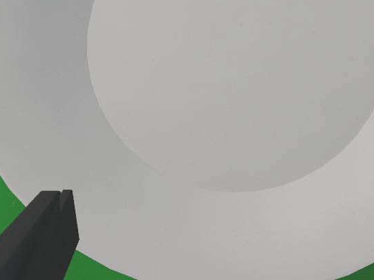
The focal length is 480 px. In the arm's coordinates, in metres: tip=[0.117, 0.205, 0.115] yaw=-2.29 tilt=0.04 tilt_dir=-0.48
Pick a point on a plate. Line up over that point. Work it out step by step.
Plate: pixel (236, 97)
Where the gripper would land: (239, 76)
Offset right in the image ≈ -0.001 m
Offset up in the image ≈ -0.010 m
Image right, in the arm's axes = (cos(yaw), sin(yaw)) = (cos(-2.29), sin(-2.29)) = (-0.659, -0.752)
Image up, in the arm's axes = (-sin(yaw), cos(yaw)) = (0.752, -0.659)
Move = offset right * image right + offset up * image up = -0.001 * (-0.659, -0.752) + (-0.010) * (0.752, -0.659) = (-0.007, 0.007) m
Goal = tip + move = (0.117, 0.205) + (-0.007, 0.007) = (0.110, 0.212) m
Distance to move = sqrt((-0.007)^2 + 0.007^2) = 0.010 m
Lined up before moving (within 0.02 m)? 0.010 < 0.02, so yes
